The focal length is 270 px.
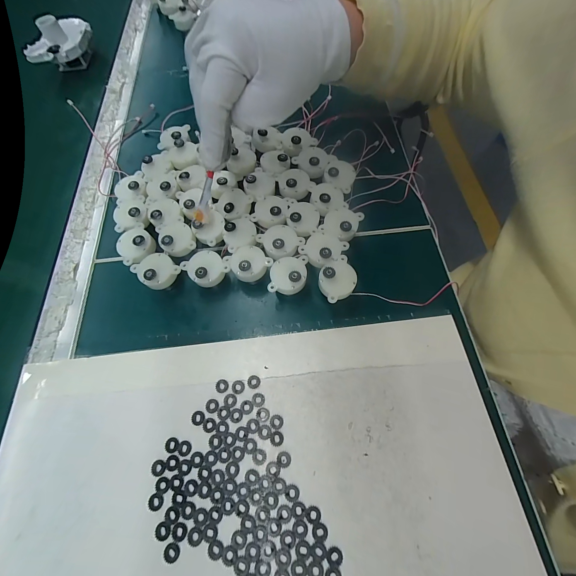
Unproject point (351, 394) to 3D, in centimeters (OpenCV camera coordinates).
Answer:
(5.2, 8.6, 21.7)

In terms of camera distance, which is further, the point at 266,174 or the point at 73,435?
the point at 266,174

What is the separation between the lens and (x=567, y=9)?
6.92 inches

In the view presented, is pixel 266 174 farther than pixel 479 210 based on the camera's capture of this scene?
No

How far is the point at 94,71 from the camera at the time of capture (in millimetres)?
430

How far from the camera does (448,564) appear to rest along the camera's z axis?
0.570 feet

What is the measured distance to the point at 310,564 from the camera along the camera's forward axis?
0.582 ft

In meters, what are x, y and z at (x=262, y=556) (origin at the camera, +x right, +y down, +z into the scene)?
(-0.017, 0.179, 0.179)

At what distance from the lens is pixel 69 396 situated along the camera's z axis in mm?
225

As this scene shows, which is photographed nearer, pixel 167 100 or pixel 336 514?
pixel 336 514

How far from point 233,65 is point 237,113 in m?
0.030

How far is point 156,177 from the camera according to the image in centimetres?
28.5

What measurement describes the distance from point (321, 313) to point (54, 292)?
263 mm

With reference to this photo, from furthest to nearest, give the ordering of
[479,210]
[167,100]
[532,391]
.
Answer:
[479,210]
[167,100]
[532,391]

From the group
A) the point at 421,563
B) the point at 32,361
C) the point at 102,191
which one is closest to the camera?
the point at 421,563

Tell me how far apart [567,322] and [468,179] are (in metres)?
1.209

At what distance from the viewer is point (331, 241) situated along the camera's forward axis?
0.248 meters

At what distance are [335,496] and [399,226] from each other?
0.245m

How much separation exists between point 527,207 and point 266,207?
20.9 cm

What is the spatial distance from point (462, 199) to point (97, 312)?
4.446 ft

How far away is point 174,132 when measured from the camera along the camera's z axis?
0.301 metres

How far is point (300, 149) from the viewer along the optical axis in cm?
28.9

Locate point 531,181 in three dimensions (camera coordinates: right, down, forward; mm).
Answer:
(177, -78, 195)
